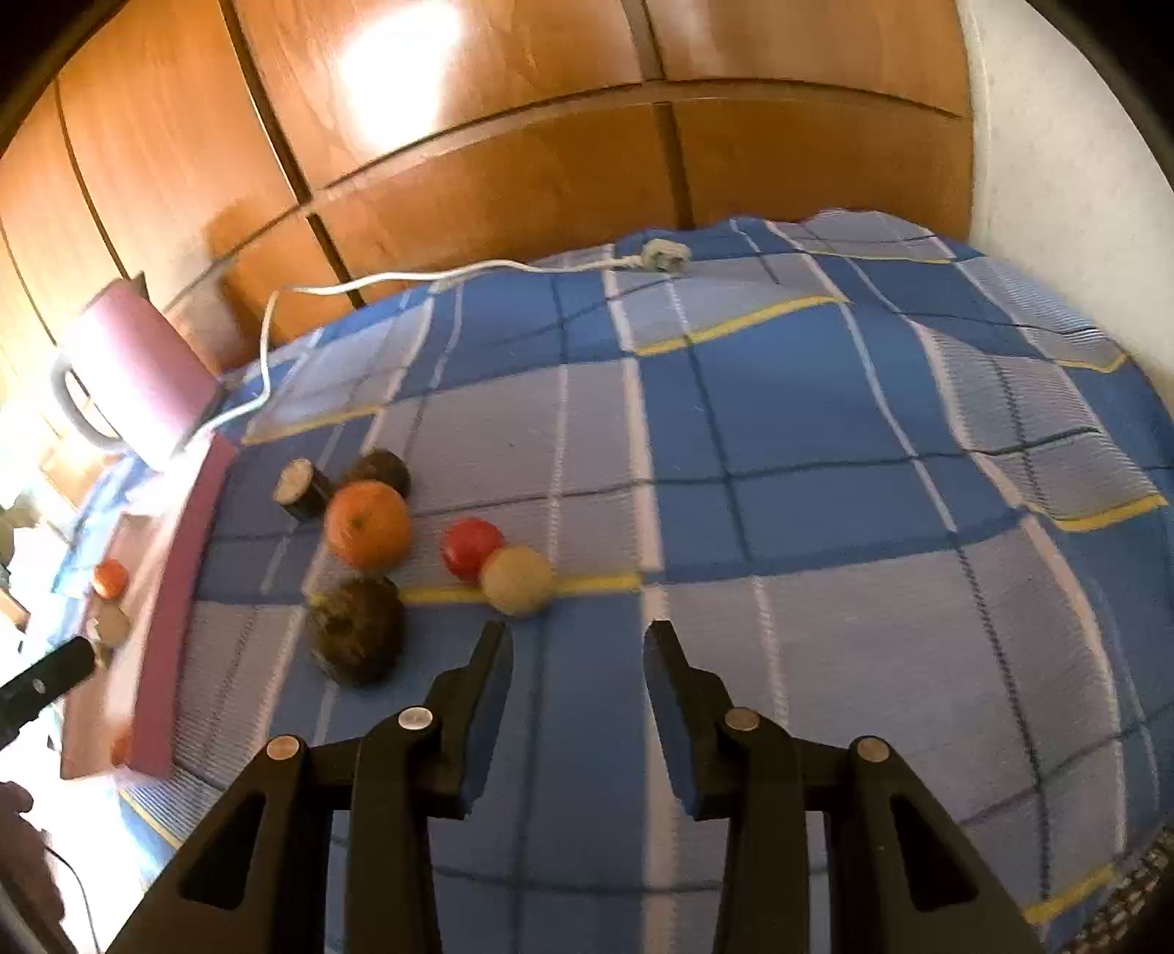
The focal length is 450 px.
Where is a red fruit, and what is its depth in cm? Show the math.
Pixel: (470, 541)
Endpoints: (449, 571), (486, 522)
Span in the image = sqrt((486 - 449)^2 + (571 - 522)^2) = 61 px
Physical span ≈ 2.4 cm
Distance = focal length * physical span / span in the image = 450 * 2.4 / 61 = 17.7 cm
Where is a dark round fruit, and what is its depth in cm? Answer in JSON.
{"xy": [376, 465], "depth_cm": 21.9}
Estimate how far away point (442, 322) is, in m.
0.351
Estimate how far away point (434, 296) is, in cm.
37.5
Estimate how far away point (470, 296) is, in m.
0.347
